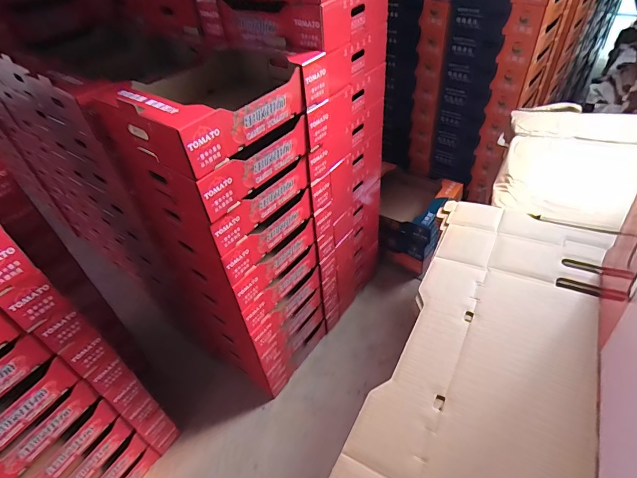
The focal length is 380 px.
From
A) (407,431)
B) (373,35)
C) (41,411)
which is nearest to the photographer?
(407,431)

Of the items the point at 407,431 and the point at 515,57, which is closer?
the point at 407,431

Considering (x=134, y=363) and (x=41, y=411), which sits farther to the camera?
(x=134, y=363)

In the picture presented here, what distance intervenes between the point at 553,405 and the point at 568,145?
0.741 m

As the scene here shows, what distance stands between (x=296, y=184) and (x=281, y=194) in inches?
2.16

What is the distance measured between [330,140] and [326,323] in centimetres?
73.5

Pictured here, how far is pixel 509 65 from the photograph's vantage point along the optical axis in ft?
4.217

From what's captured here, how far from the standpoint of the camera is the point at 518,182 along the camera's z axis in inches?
35.78

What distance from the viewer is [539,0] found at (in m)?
1.106

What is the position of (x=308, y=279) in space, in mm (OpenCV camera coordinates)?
(-30, 126, 1197)

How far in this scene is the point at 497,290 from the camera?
2.089ft

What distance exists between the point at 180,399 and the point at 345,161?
0.999m

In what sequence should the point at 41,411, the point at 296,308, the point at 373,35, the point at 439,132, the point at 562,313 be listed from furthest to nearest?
1. the point at 439,132
2. the point at 296,308
3. the point at 373,35
4. the point at 41,411
5. the point at 562,313

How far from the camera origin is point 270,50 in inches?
36.72

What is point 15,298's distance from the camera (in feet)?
2.249

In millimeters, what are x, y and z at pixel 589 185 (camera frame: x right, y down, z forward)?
(601, -118, 843)

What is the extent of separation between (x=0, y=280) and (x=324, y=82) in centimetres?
73.8

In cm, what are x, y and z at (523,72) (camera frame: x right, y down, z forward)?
(66.9, -54.3, 124.0)

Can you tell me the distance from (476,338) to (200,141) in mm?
556

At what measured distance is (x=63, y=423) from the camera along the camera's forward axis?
34.34 inches

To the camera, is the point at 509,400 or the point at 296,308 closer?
the point at 509,400

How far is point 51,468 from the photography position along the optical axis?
2.877 feet

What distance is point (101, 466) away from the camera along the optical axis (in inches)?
39.66
